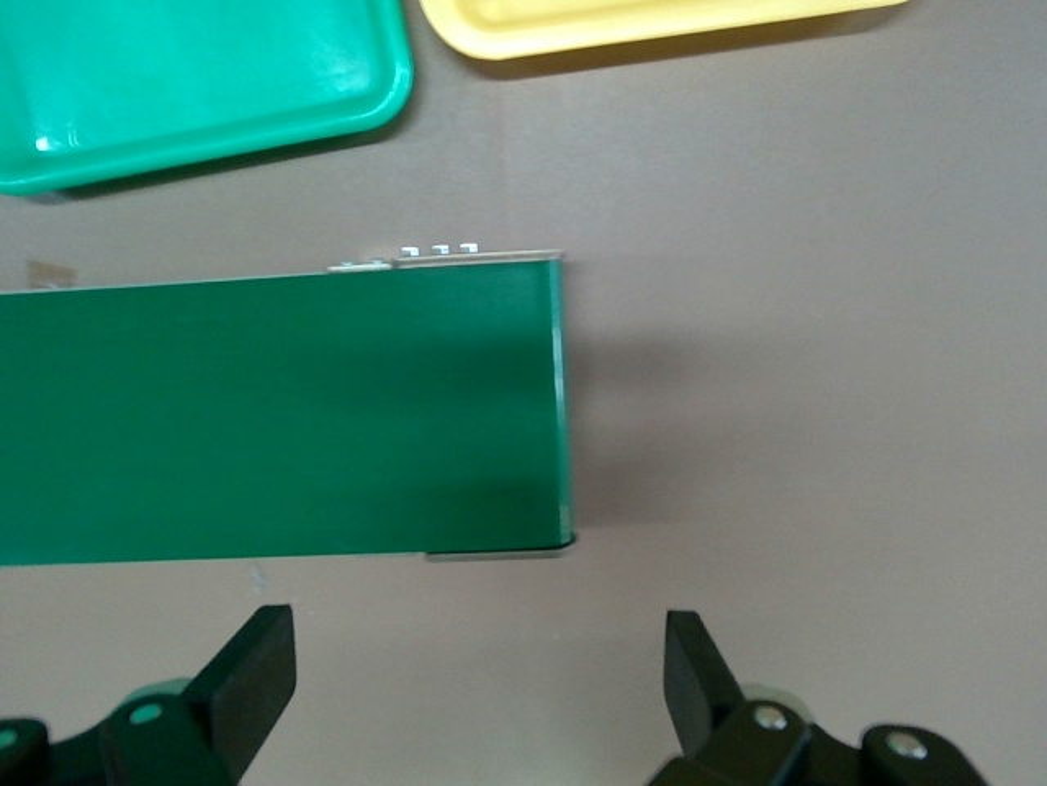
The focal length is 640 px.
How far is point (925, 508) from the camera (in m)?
0.401
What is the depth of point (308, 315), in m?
0.310
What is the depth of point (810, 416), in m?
0.387
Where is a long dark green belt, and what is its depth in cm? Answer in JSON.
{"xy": [278, 418], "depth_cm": 32.3}
